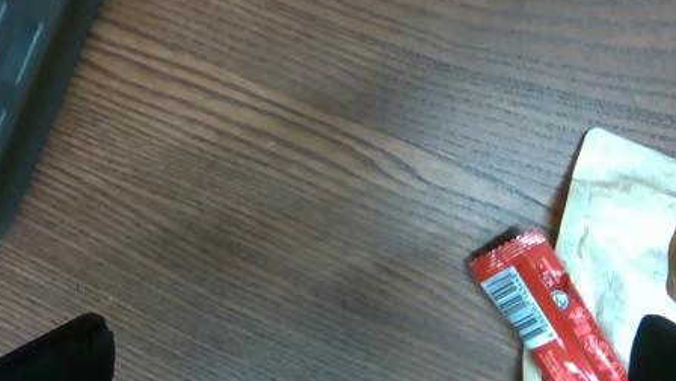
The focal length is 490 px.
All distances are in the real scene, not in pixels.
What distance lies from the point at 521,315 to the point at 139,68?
0.204 meters

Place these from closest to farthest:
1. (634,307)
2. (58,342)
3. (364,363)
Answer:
(58,342)
(634,307)
(364,363)

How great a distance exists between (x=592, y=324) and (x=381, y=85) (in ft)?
0.444

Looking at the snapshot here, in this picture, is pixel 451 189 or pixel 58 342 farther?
pixel 451 189

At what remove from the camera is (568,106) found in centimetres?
21.6

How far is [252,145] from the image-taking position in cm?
22.8

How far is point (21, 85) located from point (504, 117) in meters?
0.198

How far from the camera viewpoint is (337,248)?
0.224 meters

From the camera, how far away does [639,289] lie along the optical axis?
191 millimetres

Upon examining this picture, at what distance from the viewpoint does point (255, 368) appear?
0.741 ft

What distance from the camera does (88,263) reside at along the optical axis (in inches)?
9.20

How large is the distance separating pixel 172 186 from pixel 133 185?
0.061ft

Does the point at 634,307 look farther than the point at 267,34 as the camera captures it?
No

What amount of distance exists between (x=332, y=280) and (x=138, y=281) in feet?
0.294

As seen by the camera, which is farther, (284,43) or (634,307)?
(284,43)

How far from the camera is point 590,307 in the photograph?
0.199m

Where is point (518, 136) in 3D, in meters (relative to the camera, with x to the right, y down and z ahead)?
(0.082, -0.024, 0.217)

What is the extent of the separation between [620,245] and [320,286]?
12.9 cm

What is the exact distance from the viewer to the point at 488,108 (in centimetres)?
21.9

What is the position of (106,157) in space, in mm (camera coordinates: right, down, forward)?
(-108, -15, 234)

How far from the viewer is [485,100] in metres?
0.219

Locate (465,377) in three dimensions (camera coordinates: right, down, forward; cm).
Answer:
(5.7, 8.3, 21.8)

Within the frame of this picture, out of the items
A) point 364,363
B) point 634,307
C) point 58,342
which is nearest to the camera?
point 58,342
